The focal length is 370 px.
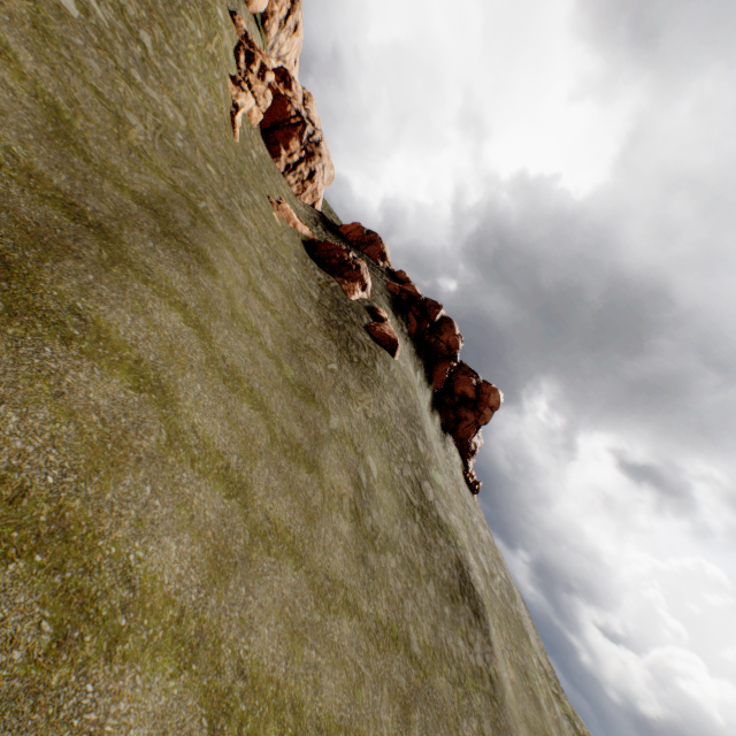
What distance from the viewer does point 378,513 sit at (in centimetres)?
1588

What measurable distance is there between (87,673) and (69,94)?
13851 millimetres

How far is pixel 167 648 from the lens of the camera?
210 inches

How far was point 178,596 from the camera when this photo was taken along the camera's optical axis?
5.85 m

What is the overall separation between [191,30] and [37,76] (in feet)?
52.3

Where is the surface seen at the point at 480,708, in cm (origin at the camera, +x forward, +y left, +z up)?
(1480, -451, -1371)

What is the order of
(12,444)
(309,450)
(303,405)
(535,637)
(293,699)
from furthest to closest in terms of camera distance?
(535,637)
(303,405)
(309,450)
(293,699)
(12,444)

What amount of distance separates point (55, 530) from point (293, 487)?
685 cm

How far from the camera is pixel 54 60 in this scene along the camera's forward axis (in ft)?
34.5

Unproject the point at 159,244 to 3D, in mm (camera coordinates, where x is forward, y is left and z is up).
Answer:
(10086, 5721, 3388)

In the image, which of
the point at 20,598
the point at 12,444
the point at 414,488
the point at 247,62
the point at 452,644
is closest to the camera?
the point at 20,598

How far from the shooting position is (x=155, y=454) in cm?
636

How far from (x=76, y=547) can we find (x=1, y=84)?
10459 millimetres

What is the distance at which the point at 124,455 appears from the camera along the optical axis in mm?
5805

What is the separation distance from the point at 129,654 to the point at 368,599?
9205 millimetres

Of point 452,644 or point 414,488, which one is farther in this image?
point 414,488

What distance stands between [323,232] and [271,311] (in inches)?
910

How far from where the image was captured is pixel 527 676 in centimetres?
2419

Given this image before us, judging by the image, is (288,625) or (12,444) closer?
(12,444)

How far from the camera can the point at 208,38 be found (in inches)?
877

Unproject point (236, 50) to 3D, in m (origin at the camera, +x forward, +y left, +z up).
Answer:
(26.48, 9.48, 22.88)

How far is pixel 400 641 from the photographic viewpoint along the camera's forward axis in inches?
505
